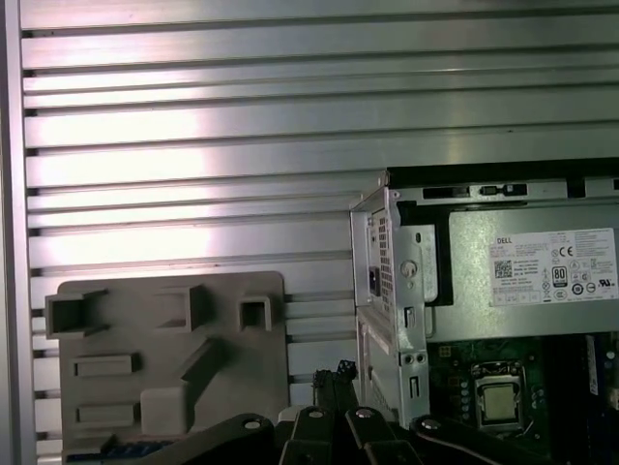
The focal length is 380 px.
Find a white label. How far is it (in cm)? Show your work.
Pixel: (557, 266)
Endpoints: (551, 231), (556, 302)
Apparent size = sqrt((556 - 551)^2 + (302 - 231)^2) = 71 px
Physical size: about 4.2 cm
Distance = focal length * physical size / apparent size = 380 * 4.2 / 71 = 22.5 cm
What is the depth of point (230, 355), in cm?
37.0
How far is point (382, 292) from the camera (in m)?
0.314
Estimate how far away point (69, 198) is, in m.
0.378
